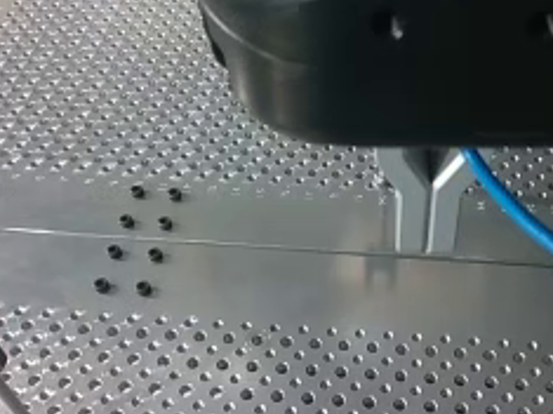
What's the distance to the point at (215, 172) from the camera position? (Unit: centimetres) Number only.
60.6
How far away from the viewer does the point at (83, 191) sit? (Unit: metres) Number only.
0.604
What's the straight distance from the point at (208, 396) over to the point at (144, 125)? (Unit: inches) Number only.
10.6
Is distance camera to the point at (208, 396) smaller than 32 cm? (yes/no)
no
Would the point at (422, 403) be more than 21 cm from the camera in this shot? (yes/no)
yes
